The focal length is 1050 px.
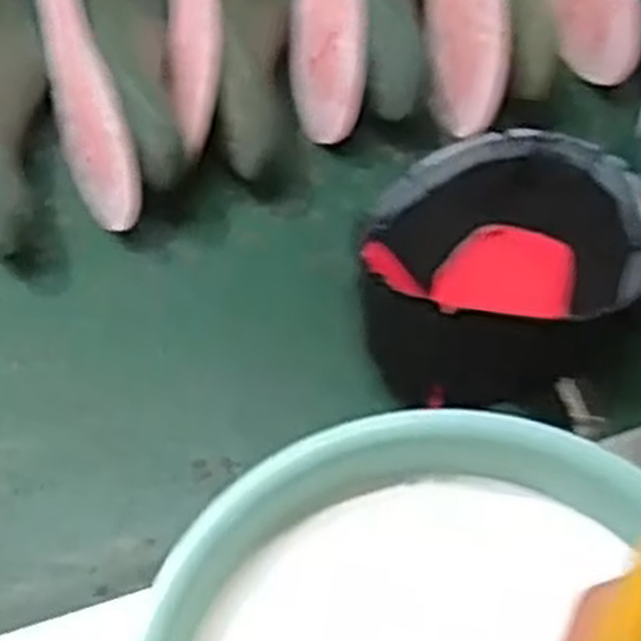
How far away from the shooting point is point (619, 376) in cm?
71.0

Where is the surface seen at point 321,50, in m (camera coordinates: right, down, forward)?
(0.000, -0.194, 0.794)

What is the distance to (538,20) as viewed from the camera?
773 millimetres

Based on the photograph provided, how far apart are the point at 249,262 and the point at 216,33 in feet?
0.510

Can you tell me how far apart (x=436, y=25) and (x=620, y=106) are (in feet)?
0.483

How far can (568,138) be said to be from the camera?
2.568 feet

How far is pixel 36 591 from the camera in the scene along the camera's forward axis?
62.6 centimetres

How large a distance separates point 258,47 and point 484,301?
0.759ft

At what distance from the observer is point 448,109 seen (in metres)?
0.798

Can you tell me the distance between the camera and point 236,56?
0.729 meters

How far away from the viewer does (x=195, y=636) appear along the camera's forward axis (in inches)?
19.71

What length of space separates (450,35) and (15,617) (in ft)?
1.670

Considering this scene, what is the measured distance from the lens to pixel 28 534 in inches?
25.46

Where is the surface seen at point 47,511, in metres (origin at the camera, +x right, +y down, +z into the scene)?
(-0.174, 0.121, 0.654)

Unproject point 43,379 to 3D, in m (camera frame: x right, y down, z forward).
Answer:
(-0.186, 0.040, 0.699)

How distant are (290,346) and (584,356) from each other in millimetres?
195

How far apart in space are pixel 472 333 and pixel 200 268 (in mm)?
198

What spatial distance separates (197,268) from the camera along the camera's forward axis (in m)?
0.739
